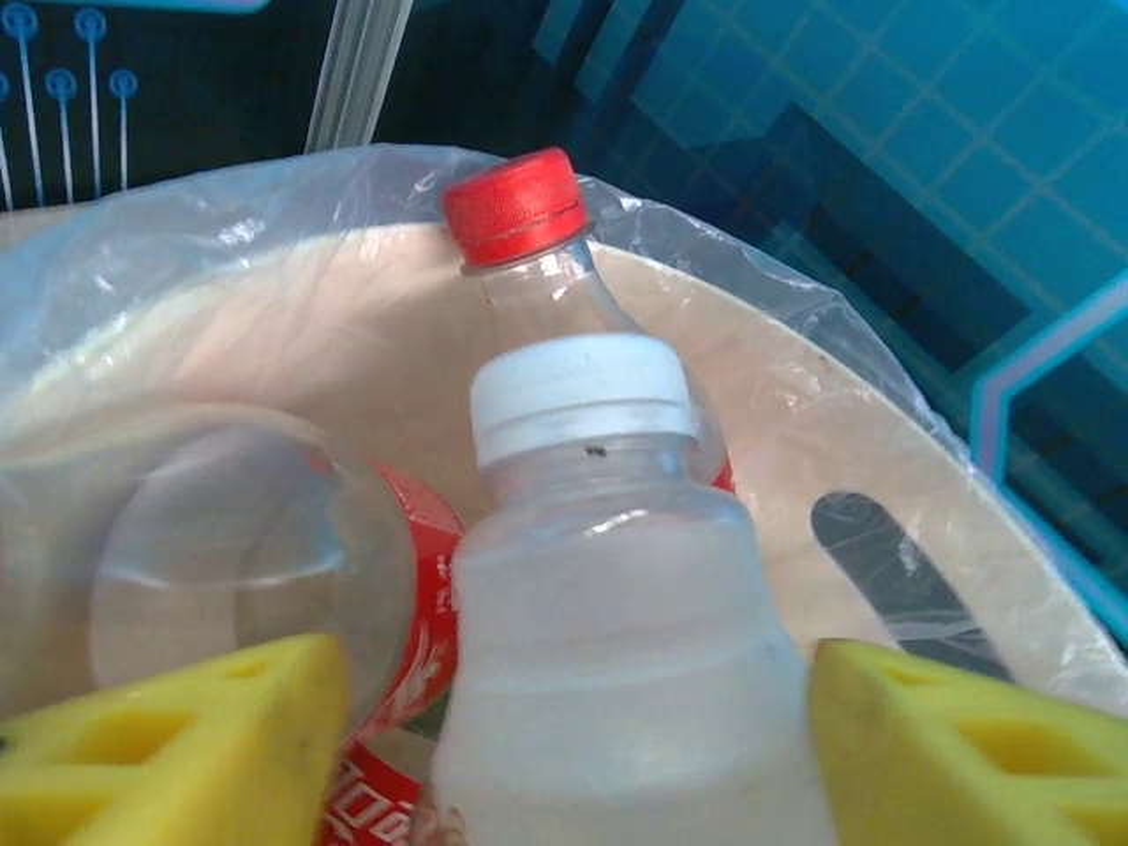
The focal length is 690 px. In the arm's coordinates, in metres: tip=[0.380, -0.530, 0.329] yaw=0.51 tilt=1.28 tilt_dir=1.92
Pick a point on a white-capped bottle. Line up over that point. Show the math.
White-capped bottle: pixel (600, 582)
Going straight down, the gripper lands at: (573, 674)
Error right in the image ≈ 0.000 m
Error up in the image ≈ 0.009 m
Image right, in the arm's axes = (cos(yaw), sin(yaw)) = (cos(0.51), sin(0.51)) = (0.873, 0.488)
Image up, in the arm's axes = (-sin(yaw), cos(yaw)) = (-0.488, 0.873)
Move = error right × image right + error up × image up = 0.000 × (0.873, 0.488) + 0.009 × (-0.488, 0.873) = (-0.004, 0.008) m
Goal = tip + move = (0.380, -0.530) + (-0.004, 0.008) = (0.376, -0.522) m
Length of the move = √((-0.004)² + 0.008²) = 0.009 m
Lined up before moving (within 0.02 m)? 0.009 < 0.02, so yes
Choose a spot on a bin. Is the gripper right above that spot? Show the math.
Bin: pixel (882, 459)
Going straight down, the gripper lands at: (573, 674)
Error right in the image ≈ 0.116 m
Error up in the image ≈ 0.099 m
Image right, in the arm's axes = (cos(yaw), sin(yaw)) = (cos(0.51), sin(0.51)) = (0.873, 0.488)
Image up, in the arm's axes = (-sin(yaw), cos(yaw)) = (-0.488, 0.873)
Move = error right × image right + error up × image up = 0.116 × (0.873, 0.488) + 0.099 × (-0.488, 0.873) = (0.053, 0.143) m
Goal = tip + move = (0.380, -0.530) + (0.053, 0.143) = (0.433, -0.387) m
Length of the move = √(0.053² + 0.143²) = 0.153 m
Lined up (within 0.02 m)? 0.153 ≥ 0.02, so no
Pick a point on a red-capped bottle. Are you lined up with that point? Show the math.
Red-capped bottle: pixel (524, 219)
Going straight down, the gripper lands at: (573, 674)
Error right in the image ≈ -0.017 m
Error up in the image ≈ 0.092 m
Image right, in the arm's axes = (cos(yaw), sin(yaw)) = (cos(0.51), sin(0.51)) = (0.873, 0.488)
Image up, in the arm's axes = (-sin(yaw), cos(yaw)) = (-0.488, 0.873)
Move = error right × image right + error up × image up = -0.017 × (0.873, 0.488) + 0.092 × (-0.488, 0.873) = (-0.060, 0.072) m
Goal = tip + move = (0.380, -0.530) + (-0.060, 0.072) = (0.320, -0.458) m
Length of the move = √((-0.060)² + 0.072²) = 0.094 m
Lined up (within 0.02 m)? 0.094 ≥ 0.02, so no
